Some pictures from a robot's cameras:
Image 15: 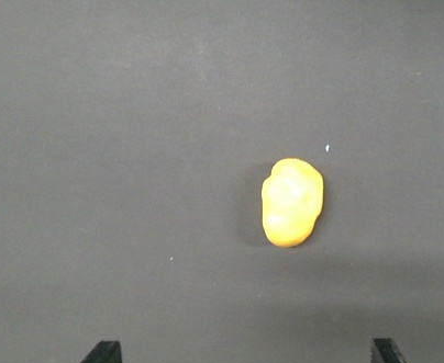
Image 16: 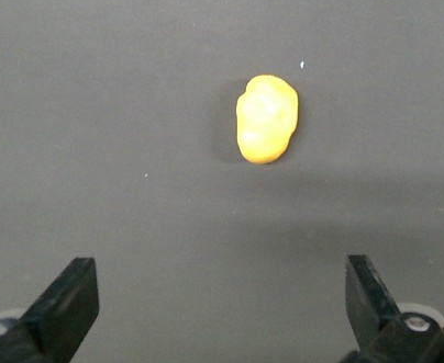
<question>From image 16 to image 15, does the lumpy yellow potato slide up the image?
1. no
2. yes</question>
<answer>1.</answer>
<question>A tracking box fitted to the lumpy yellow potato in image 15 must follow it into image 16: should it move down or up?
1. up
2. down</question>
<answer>1.</answer>
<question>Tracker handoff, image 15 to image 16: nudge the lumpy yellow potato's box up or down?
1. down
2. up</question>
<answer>2.</answer>
